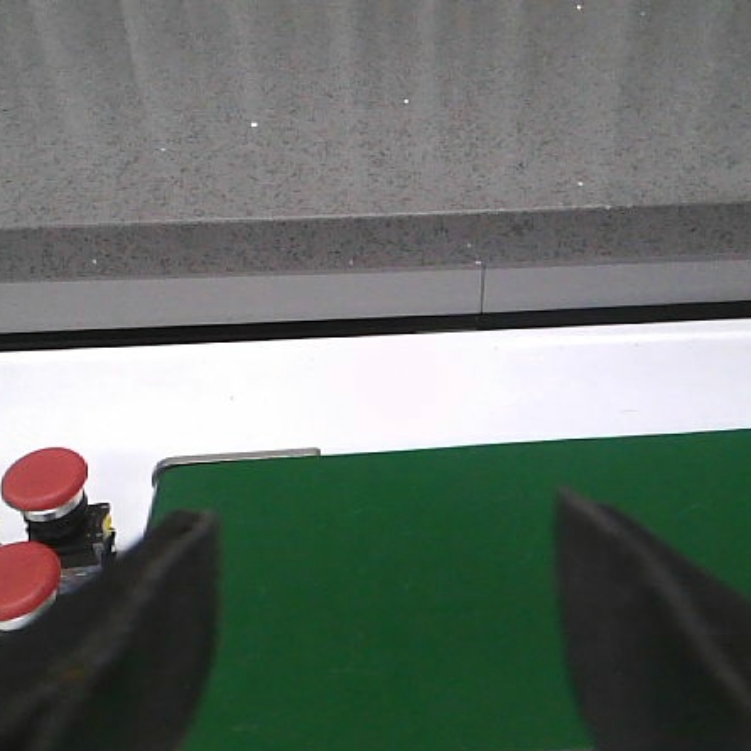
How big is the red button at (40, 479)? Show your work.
Real size ≈ 3.7 cm
Edges: (2, 479), (85, 479)
Apparent size = 85 - 2 = 83 px
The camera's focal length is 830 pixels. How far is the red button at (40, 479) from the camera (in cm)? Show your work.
Distance = focal length * real size / apparent size = 830 * 3.7 / 83 = 37.0 cm
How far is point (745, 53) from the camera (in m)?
0.741
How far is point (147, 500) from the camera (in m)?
0.470
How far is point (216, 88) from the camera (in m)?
0.705
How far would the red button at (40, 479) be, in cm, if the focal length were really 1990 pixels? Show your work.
Distance = focal length * real size / apparent size = 1990 * 3.7 / 83 = 88.7 cm
